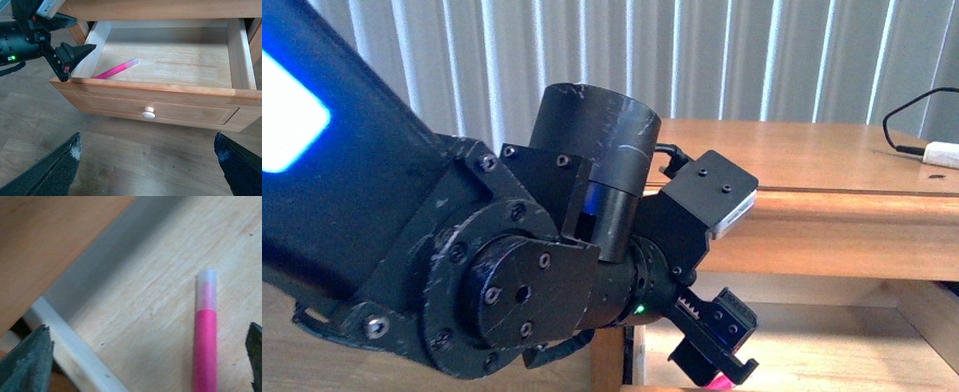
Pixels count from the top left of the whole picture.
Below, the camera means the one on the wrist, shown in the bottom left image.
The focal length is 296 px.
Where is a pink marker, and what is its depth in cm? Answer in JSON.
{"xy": [204, 381], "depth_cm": 20.4}
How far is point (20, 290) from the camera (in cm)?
14.3
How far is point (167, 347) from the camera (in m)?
0.234
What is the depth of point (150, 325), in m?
0.246
